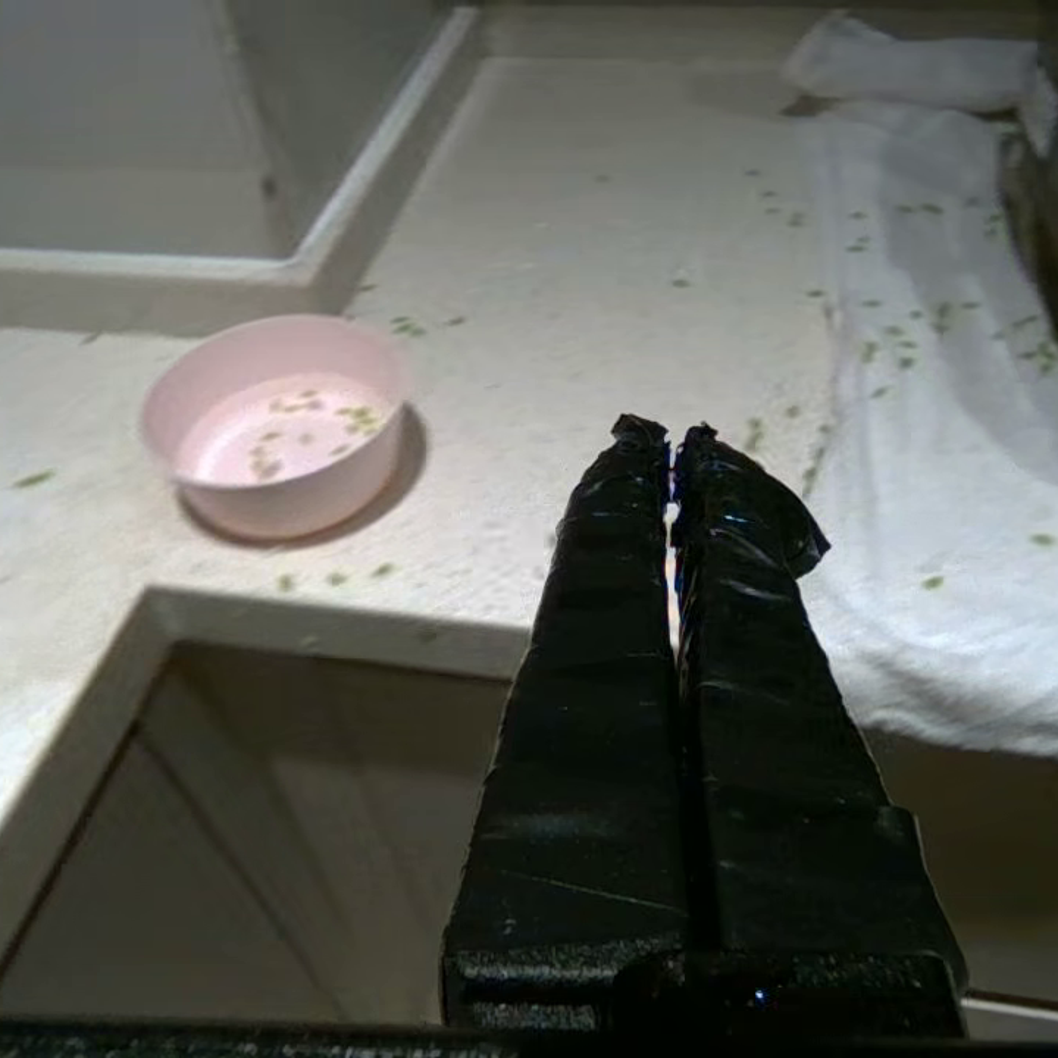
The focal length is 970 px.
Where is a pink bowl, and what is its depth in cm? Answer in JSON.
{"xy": [276, 406], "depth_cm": 47.4}
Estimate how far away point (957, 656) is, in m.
0.370
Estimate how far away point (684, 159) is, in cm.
66.3
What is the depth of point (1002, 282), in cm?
53.6
